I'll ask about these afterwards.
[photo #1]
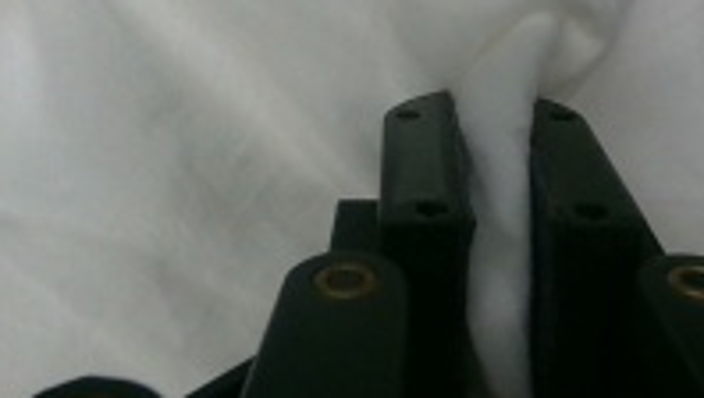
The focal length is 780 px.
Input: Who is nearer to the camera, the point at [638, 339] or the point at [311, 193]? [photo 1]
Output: point at [638, 339]
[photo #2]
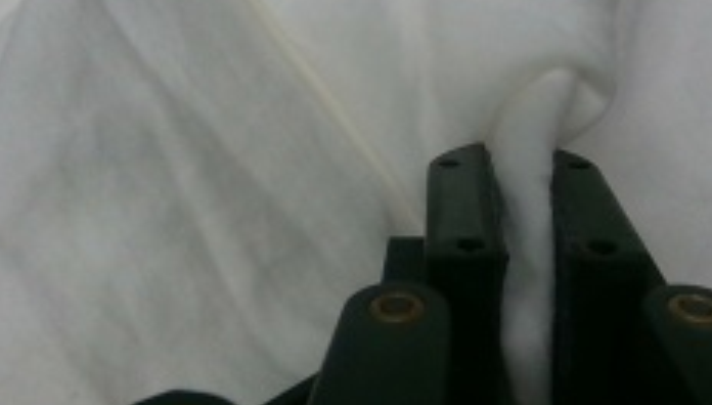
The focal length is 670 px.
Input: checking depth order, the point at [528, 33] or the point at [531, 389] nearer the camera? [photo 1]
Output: point at [531, 389]
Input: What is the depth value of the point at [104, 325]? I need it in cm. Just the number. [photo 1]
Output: 11.8
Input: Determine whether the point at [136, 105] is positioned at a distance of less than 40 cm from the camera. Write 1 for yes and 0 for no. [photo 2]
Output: 1
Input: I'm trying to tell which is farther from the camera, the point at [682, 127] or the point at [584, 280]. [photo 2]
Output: point at [682, 127]
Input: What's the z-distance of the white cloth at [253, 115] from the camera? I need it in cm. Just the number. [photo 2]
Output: 17.0
